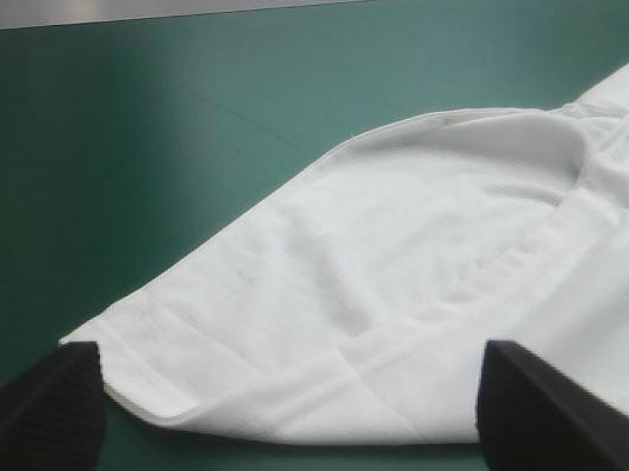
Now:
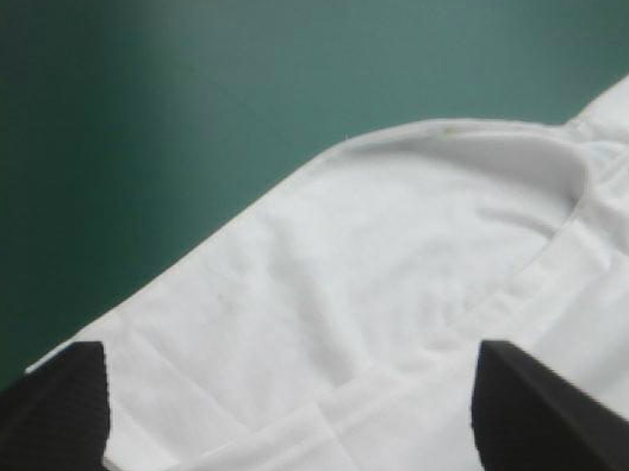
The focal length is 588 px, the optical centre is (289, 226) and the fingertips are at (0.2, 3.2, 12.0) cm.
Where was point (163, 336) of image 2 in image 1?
[188, 308]
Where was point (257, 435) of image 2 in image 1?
[282, 375]
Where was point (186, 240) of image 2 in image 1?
[204, 232]
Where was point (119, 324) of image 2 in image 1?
[146, 300]
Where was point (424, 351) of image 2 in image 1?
[442, 303]
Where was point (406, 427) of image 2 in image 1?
[429, 366]
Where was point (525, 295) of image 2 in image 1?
[537, 252]
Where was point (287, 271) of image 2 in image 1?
[303, 249]
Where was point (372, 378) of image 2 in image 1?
[391, 327]
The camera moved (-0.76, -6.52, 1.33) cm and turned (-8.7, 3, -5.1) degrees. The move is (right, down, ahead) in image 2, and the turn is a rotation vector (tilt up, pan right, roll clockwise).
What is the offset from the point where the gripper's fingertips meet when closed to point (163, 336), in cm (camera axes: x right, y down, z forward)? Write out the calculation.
Match in image 1: (188, 308)
Lens distortion: small
With the camera's turn undone = (188, 308) rotated by (8.7, -3, 5.1) degrees = (154, 208)
Parallax in y = 208 − 336 = -128 px
Pixels from centre = 208 − 226 = -18 px
Depth = (focal length × move down − pixels from centre × move ahead) / parallax = (588 × (-6.52) − (-18) × 1.33) / (-128) = (-3833.76 − (-23.94)) / (-128) = -3809.82 / (-128) = 29.8 cm
Right of the camera = (x − centre x) × depth / focal length = (163 − 289) × 29.8 / 588 = -6.4 cm
Down from the camera = (y − centre y) × depth / focal length = (336 − 226) × 29.8 / 588 = 5.6 cm
Offset = (right, down, depth) − fingertips = (-6.4, 5.6, 29.8) − (0.2, 3.2, 12.0) = (-6.6, 2.4, 17.8) cm
Between the fingers? no
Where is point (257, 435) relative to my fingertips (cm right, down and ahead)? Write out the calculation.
Match in image 1: (282, 375)
Lens distortion: small
With the camera's turn undone = (282, 375) rotated by (8.7, -3, 5.1) degrees = (243, 281)
Parallax in y = 281 − 435 = -154 px
Pixels from centre = 281 − 226 = 55 px
Depth = (focal length × move down − pixels from centre × move ahead) / parallax = (588 × (-6.52) − 55 × 1.33) / (-154) = (-3833.76 − 73.15) / (-154) = -3906.91 / (-154) = 25.4 cm
Right of the camera = (x − centre x) × depth / focal length = (257 − 289) × 25.4 / 588 = -1.4 cm
Down from the camera = (y − centre y) × depth / focal length = (435 − 226) × 25.4 / 588 = 9.0 cm
Offset = (right, down, depth) − fingertips = (-1.4, 9.0, 25.4) − (0.2, 3.2, 12.0) = (-1.6, 5.8, 13.4) cm
Between the fingers? no
